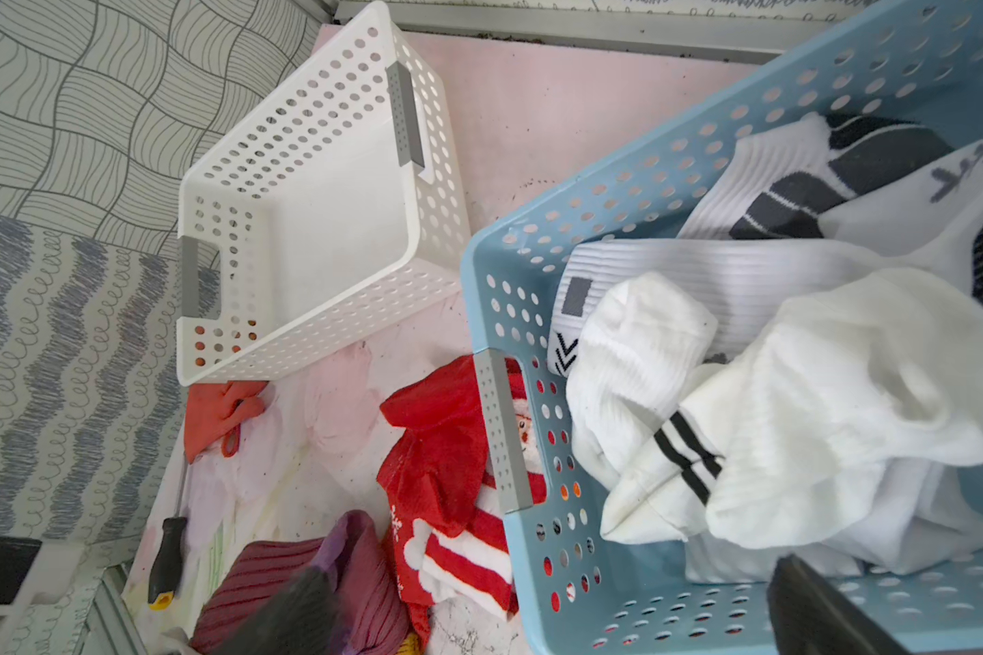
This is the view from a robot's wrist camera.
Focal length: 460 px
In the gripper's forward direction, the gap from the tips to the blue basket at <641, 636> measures 6.0 centimetres.
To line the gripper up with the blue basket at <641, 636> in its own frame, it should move 4.1 centimetres to the right and 11.3 centimetres down.
